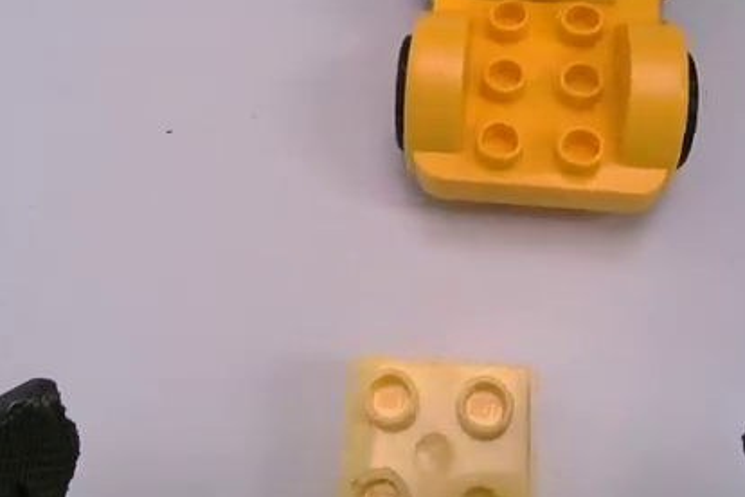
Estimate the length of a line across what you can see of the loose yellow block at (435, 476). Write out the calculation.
Actual size ≈ 3.1 cm
Edges: (344, 476), (529, 476)
Apparent size = 529 - 344 = 185 px
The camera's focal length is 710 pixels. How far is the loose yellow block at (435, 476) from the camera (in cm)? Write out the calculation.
Distance = focal length × actual size / apparent size = 710 × 3.1 / 185 = 11.9 cm
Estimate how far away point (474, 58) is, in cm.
15.3
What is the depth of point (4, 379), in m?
0.150
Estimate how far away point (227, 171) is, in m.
0.170
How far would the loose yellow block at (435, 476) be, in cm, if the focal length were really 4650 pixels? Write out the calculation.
Distance = focal length × actual size / apparent size = 4650 × 3.1 / 185 = 77.9 cm
